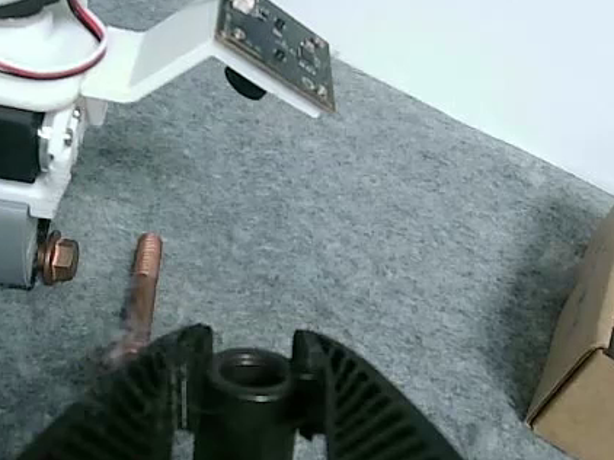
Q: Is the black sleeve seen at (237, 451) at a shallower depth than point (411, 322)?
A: yes
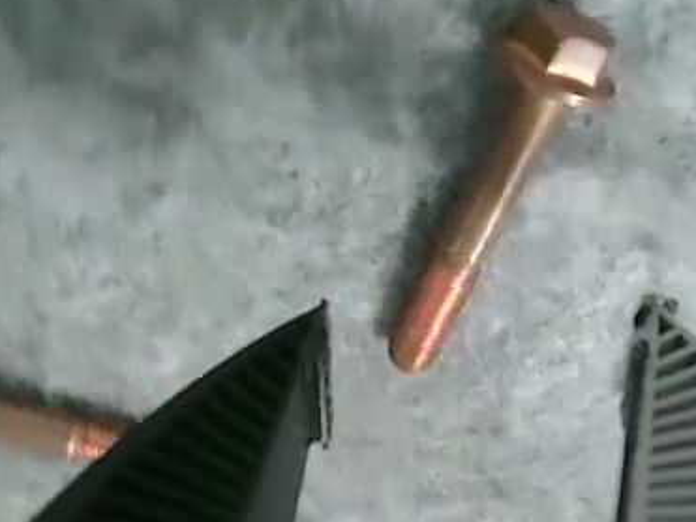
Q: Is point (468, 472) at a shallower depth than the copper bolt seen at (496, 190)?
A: no
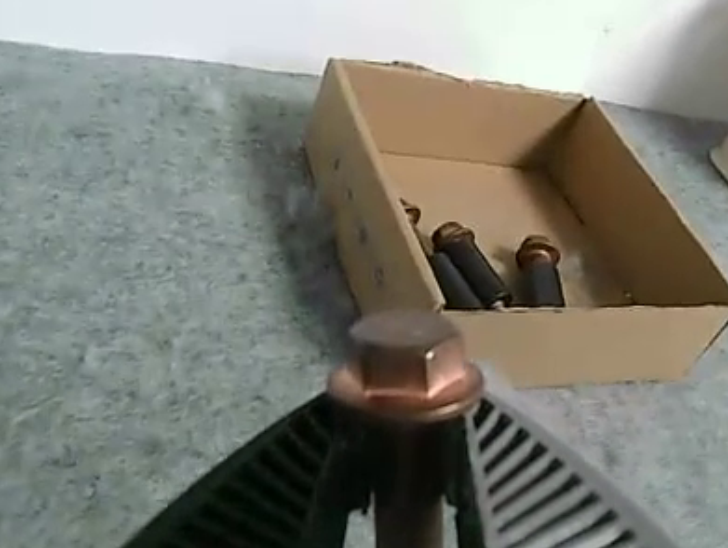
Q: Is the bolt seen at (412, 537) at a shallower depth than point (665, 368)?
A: yes
